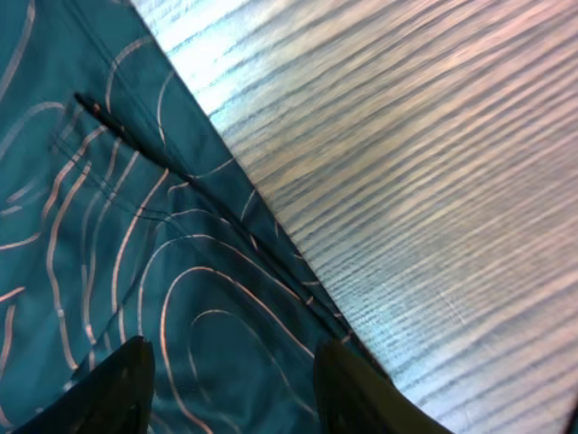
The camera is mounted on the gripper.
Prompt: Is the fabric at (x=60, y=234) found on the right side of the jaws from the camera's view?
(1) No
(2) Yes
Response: 1

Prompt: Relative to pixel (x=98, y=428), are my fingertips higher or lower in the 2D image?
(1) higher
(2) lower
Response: 1

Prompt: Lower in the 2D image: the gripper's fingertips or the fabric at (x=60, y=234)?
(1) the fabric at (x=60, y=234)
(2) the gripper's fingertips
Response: 2

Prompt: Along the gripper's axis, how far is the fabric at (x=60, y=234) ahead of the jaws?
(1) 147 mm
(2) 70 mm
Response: 2

